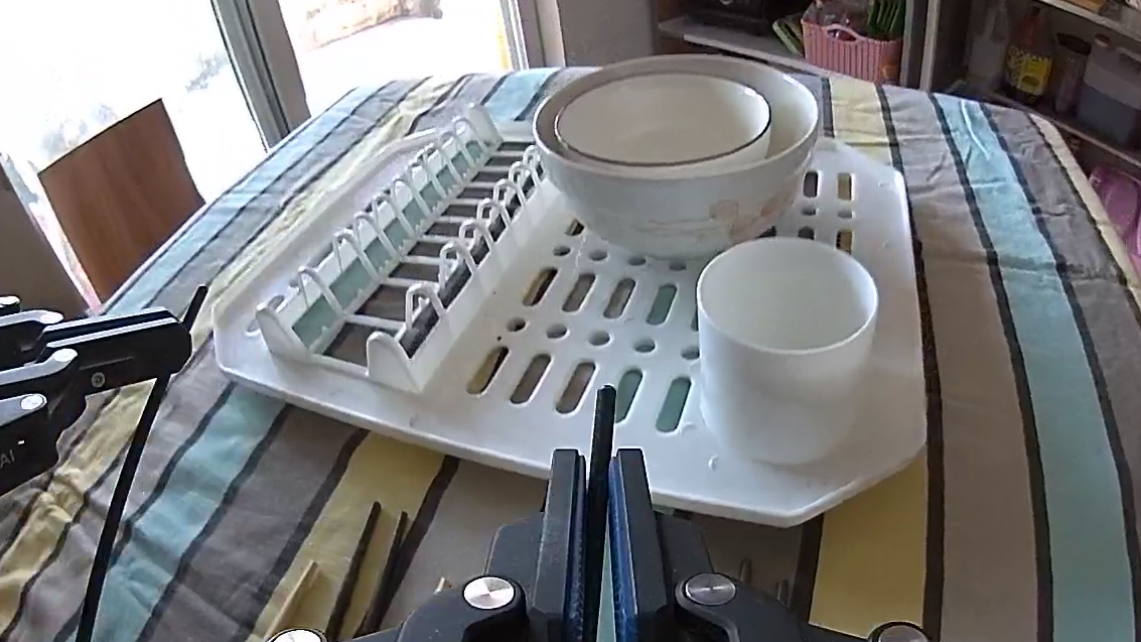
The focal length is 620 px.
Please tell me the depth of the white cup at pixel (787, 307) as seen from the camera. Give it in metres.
0.239 metres.
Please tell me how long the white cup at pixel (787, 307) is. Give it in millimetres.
90 millimetres.
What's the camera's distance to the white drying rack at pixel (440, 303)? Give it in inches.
11.9 inches.
